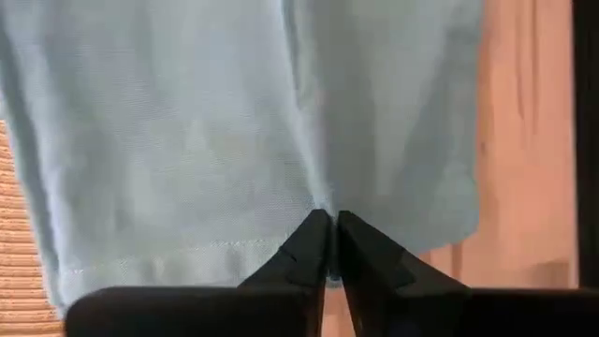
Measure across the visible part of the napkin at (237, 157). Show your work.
Actual size ~ 20.9 cm
Opposite edges: (16, 157), (474, 157)
Size in the image = 474 - 16 = 458 px
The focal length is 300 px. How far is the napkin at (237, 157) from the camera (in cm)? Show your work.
Distance = focal length * actual size / size in the image = 300 * 20.9 / 458 = 13.7 cm
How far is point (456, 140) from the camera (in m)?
0.158
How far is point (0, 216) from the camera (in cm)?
12.3
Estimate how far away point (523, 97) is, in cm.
16.4
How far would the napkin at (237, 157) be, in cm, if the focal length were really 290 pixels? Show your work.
Distance = focal length * actual size / size in the image = 290 * 20.9 / 458 = 13.2 cm
